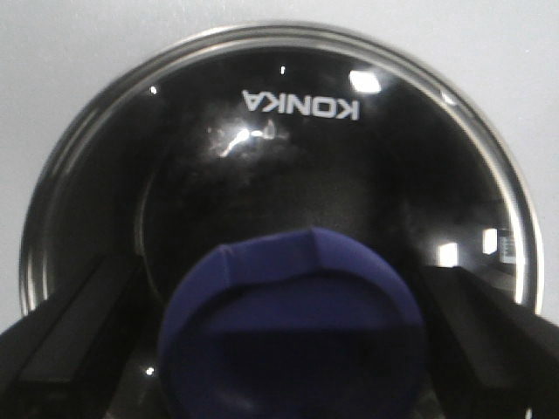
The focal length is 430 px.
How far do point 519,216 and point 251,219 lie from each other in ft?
0.358

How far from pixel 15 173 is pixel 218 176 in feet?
0.383

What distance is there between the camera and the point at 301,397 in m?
0.100

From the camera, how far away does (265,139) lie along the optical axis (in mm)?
190

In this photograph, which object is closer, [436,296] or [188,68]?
[436,296]

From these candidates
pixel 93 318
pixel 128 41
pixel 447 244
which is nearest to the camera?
pixel 93 318

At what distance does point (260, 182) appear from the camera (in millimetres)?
198

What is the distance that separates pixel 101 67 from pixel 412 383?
0.205m

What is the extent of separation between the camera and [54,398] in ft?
0.225

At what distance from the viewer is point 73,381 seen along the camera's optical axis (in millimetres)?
68

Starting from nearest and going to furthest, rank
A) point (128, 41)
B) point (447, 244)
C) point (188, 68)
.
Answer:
point (188, 68)
point (447, 244)
point (128, 41)

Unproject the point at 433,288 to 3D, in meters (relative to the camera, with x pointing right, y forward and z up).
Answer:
(0.034, 0.095, -0.022)

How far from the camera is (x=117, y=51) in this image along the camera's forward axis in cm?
22.2

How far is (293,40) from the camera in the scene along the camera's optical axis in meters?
0.142

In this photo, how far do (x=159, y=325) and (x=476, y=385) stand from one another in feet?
0.382

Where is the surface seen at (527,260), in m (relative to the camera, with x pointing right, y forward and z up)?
(0.082, 0.143, -0.023)

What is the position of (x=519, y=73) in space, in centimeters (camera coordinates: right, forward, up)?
(12.5, 22.7, 6.1)

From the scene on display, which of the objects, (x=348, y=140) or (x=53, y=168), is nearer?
(x=53, y=168)

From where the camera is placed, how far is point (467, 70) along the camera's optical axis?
226mm

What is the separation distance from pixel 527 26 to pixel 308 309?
0.208 m

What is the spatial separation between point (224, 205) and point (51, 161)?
77mm

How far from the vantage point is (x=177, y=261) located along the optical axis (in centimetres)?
20.1

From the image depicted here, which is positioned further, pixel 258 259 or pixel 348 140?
pixel 348 140
